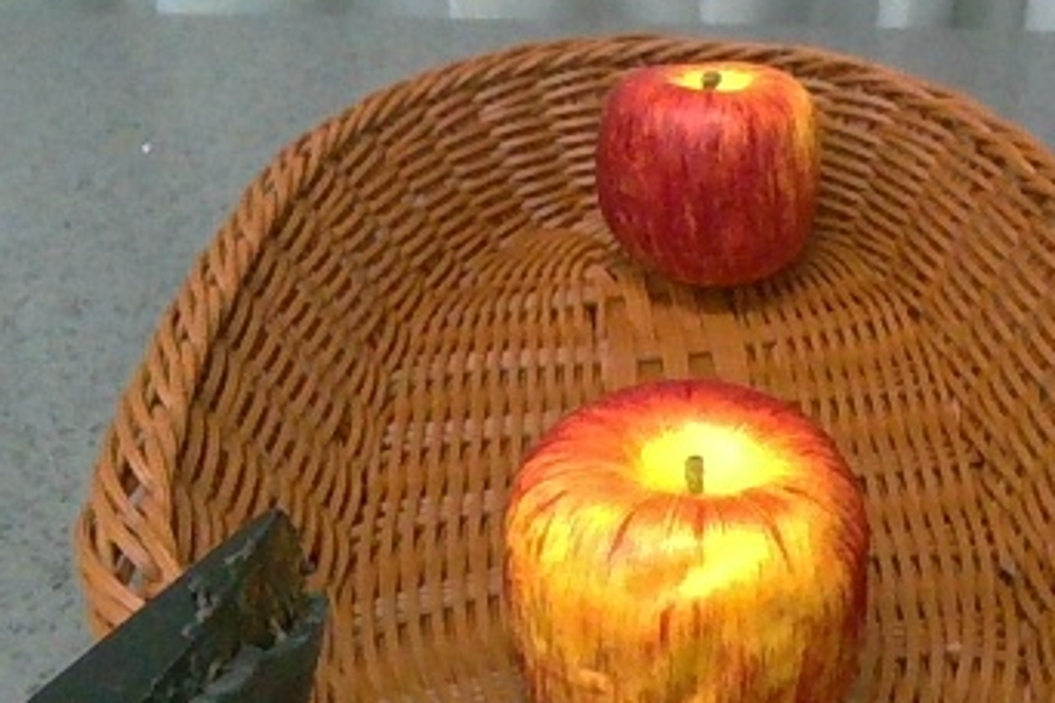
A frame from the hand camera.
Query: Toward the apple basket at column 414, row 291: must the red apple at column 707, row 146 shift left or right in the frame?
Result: Left
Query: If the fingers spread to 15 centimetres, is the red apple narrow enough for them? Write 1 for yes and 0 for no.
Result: 1
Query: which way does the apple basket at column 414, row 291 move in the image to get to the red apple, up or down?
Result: Up
